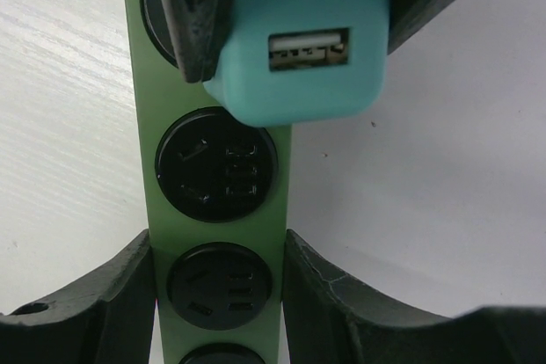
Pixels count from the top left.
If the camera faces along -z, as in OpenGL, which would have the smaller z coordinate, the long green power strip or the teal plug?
the long green power strip

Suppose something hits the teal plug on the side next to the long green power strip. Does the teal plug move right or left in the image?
right

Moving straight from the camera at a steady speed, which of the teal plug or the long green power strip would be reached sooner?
the teal plug

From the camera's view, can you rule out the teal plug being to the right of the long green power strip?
no

